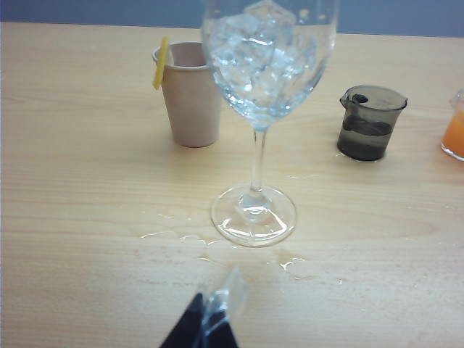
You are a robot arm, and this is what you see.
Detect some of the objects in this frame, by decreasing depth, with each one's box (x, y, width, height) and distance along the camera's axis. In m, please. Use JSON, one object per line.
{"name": "white paper cup", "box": [162, 42, 60, 105], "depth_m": 0.320}
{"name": "small dark beaker", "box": [337, 86, 70, 75], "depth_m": 0.313}
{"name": "yellow lemon slice", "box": [152, 36, 19, 54], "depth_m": 0.292}
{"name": "clear wine glass", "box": [202, 0, 136, 246], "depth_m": 0.173}
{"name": "ice cube", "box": [220, 12, 39, 24], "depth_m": 0.166}
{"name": "ice cube", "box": [244, 0, 53, 26], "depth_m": 0.161}

